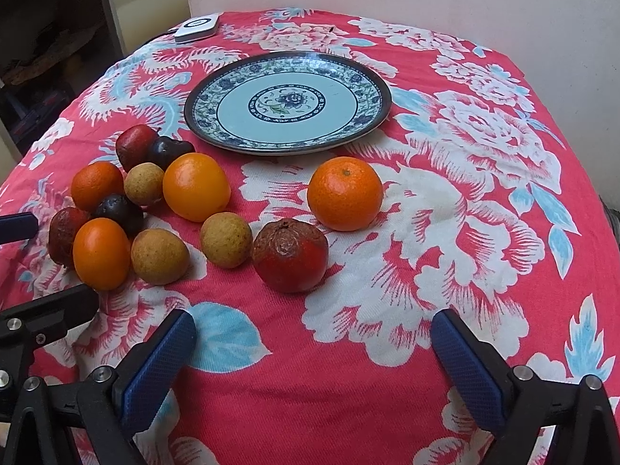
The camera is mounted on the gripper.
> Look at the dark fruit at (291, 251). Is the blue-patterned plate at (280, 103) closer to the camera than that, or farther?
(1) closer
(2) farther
2
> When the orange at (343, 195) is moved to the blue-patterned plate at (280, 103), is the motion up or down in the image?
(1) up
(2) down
1
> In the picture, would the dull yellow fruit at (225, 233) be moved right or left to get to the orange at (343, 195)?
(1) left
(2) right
2
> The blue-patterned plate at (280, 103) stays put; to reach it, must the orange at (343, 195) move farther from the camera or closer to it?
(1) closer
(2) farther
2
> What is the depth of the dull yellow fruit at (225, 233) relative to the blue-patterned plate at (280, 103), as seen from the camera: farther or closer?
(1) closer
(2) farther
1
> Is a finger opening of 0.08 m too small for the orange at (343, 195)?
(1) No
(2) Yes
1
